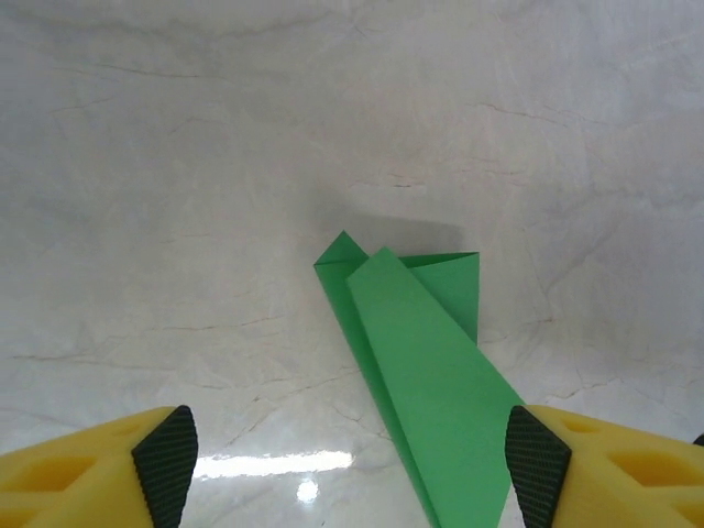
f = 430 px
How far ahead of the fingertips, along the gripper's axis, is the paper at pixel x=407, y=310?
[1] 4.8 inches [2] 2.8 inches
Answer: 2
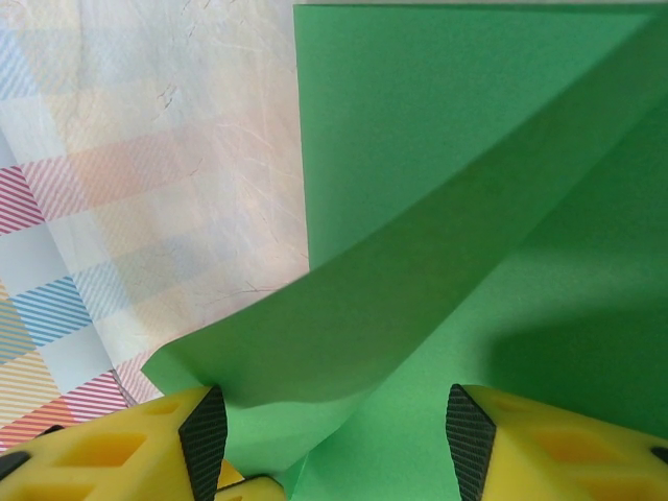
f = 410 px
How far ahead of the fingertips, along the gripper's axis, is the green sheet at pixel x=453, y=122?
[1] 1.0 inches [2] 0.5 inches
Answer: 2
